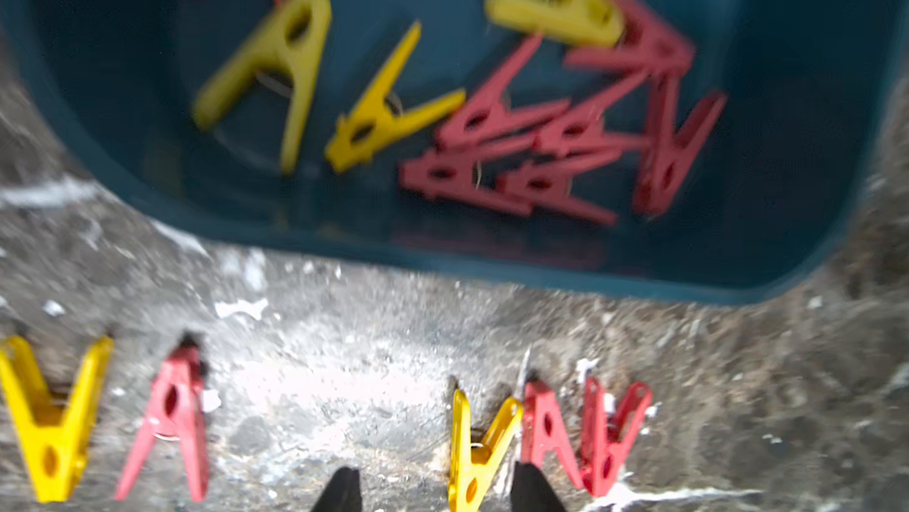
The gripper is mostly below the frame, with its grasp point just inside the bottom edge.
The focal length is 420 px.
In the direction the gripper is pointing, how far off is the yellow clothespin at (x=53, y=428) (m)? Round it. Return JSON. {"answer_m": 0.04}
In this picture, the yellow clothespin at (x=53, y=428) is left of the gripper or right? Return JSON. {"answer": "left"}
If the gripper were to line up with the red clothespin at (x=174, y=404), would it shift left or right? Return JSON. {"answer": "left"}
